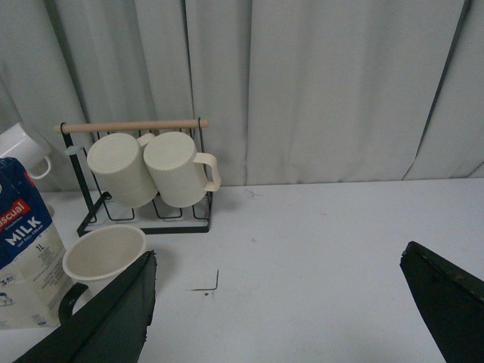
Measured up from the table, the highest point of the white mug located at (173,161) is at 16.6 centimeters.
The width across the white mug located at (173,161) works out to 9.0 centimeters.
